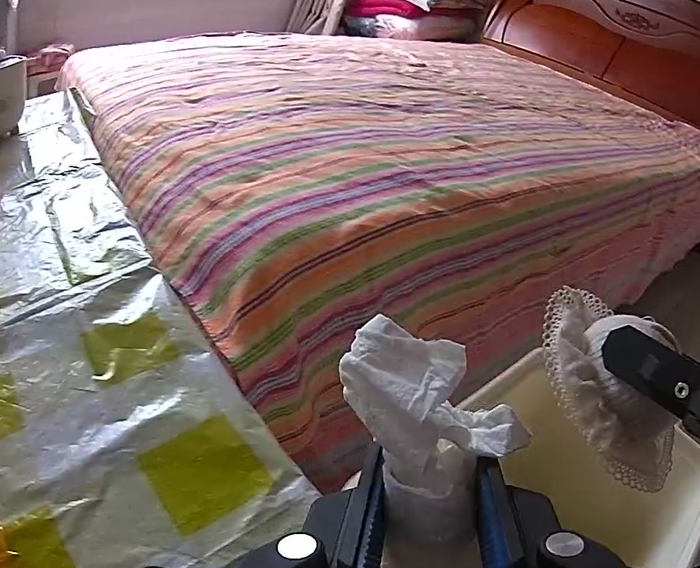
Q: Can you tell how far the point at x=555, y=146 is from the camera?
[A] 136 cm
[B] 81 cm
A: B
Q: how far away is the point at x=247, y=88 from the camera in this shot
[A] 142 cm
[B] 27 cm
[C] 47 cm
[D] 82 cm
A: D
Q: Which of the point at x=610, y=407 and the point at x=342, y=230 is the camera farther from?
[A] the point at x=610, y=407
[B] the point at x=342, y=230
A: B
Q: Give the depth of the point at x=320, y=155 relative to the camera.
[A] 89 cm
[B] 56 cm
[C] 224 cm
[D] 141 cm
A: B
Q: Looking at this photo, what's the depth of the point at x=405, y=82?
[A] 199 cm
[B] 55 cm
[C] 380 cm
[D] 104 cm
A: D
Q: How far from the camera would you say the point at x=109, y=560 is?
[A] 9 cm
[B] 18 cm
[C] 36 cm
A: B
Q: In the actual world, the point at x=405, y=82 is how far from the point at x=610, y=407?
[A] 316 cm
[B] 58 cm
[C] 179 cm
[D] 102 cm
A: D
